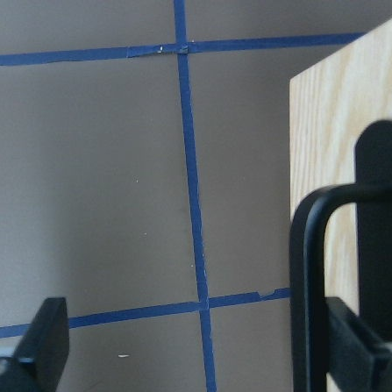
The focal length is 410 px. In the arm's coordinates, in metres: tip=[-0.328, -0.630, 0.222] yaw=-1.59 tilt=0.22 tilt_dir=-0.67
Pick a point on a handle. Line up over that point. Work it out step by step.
Handle: at (307, 290)
Going straight down, the gripper lands at: (146, 243)
Error right in the picture ≈ 0.034 m
Error up in the picture ≈ 0.012 m, ignoring height (the point only appears below the landing spot because of the viewpoint)
Picture right, in the arm's axes = (cos(yaw), sin(yaw)) = (cos(-1.59), sin(-1.59)) = (-0.019, -1.000)
Picture up, in the arm's axes = (-sin(yaw), cos(yaw)) = (1.000, -0.019)
Move = error right * picture right + error up * picture up = 0.034 * (-0.019, -1.000) + 0.012 * (1.000, -0.019) = (0.011, -0.034) m
New position = tip + move = (-0.328, -0.630) + (0.011, -0.034) = (-0.317, -0.664) m
Distance to move = sqrt(0.011^2 + (-0.034)^2) = 0.036 m
Lined up already (within 0.02 m)? 0.036 >= 0.02, so no
